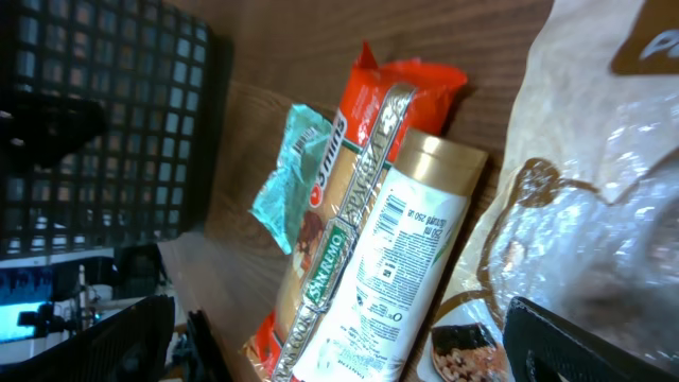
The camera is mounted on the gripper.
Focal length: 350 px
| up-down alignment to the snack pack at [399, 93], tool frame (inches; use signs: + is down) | -1.4 |
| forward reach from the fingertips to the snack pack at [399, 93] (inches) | 5.9 |
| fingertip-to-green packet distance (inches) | 9.5 |
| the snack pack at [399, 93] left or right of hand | right |
